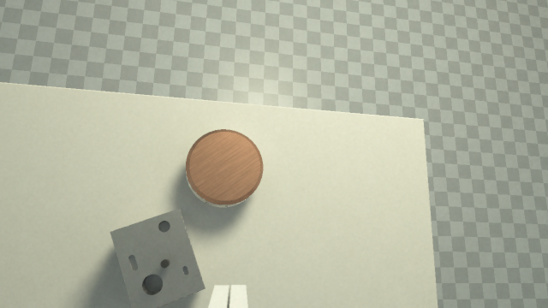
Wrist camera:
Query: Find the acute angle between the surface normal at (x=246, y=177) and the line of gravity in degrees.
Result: 0°.
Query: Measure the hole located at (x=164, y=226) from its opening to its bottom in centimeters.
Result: 1.3 cm.
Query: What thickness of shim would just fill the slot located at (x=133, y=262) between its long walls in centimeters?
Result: 0.6 cm.
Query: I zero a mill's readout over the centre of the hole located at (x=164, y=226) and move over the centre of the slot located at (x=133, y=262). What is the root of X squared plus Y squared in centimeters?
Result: 4.2 cm.
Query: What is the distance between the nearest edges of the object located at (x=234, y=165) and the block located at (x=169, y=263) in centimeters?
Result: 2.5 cm.
